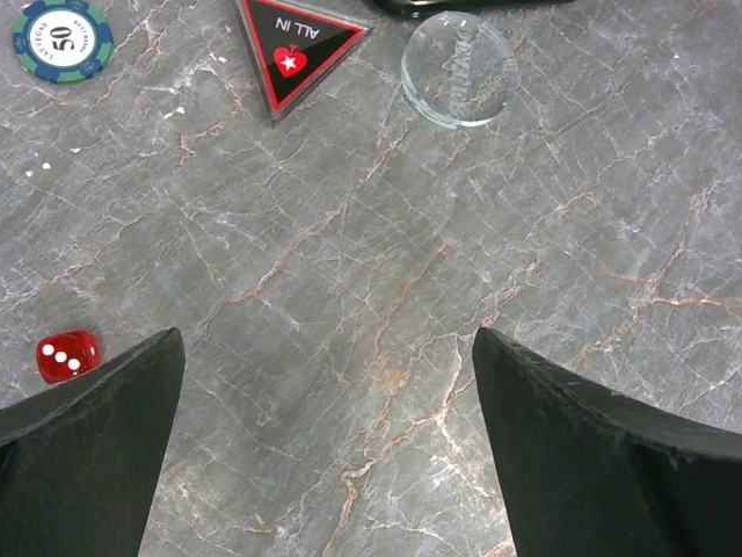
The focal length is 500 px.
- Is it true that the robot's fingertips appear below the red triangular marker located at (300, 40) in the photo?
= yes
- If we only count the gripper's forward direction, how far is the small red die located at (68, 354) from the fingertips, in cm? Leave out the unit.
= 1.7
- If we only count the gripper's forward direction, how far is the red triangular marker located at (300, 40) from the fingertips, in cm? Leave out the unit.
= 15.0
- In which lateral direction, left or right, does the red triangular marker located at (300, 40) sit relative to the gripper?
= left
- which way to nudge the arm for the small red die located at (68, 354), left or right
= left
